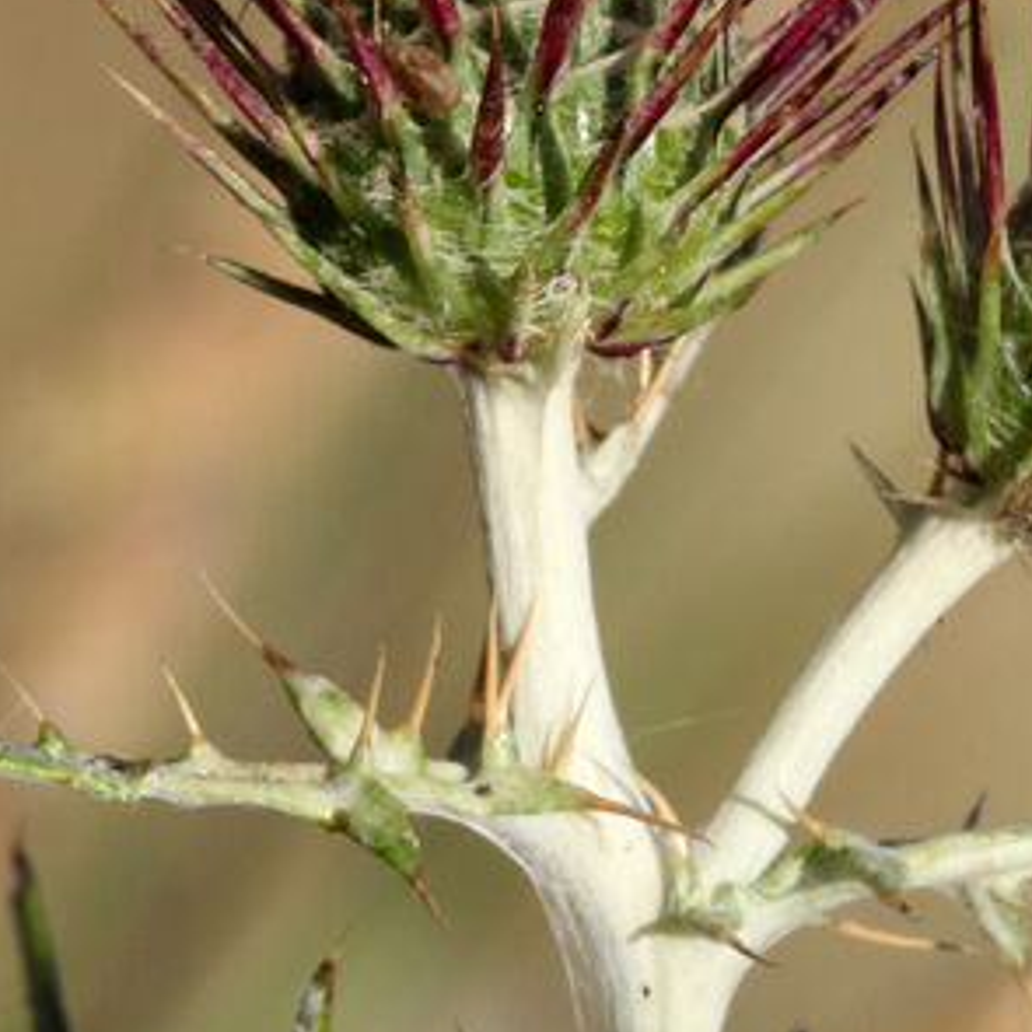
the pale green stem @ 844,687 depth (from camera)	94 mm
